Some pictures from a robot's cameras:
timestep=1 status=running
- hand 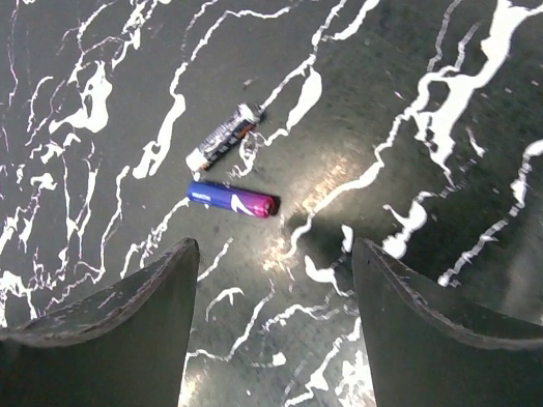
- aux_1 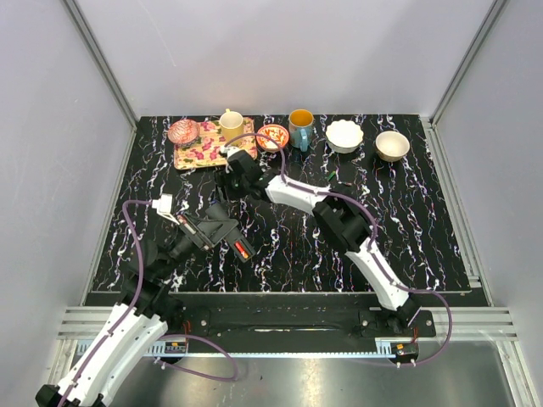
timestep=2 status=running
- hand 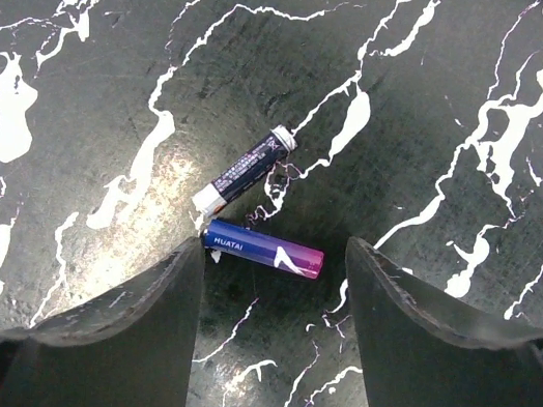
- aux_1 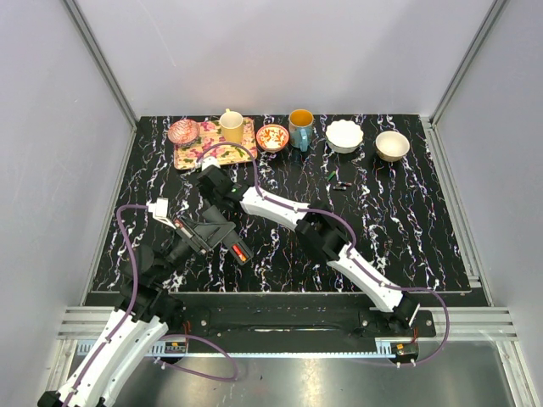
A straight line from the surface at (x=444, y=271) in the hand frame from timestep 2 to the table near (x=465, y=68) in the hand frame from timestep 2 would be 0.077 m long.
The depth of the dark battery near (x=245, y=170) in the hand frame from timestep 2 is 0.143 m.
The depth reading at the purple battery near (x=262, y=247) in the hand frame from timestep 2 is 0.145 m.
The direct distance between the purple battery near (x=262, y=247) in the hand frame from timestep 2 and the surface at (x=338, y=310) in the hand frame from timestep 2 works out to 0.040 m.
